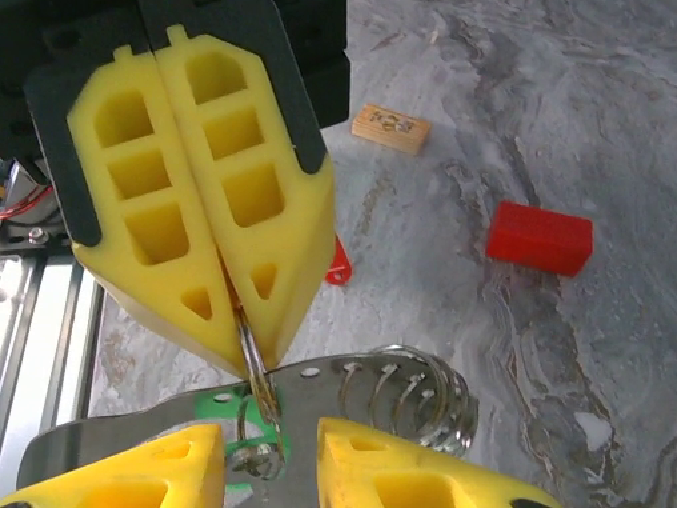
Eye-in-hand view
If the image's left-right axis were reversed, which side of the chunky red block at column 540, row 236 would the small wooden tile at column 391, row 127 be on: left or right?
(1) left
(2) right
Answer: (2)
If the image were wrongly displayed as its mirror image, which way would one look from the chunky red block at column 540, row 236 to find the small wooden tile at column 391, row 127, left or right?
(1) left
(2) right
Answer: (2)
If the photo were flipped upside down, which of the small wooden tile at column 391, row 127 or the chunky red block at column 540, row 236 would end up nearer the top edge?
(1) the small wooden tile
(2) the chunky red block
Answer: (2)
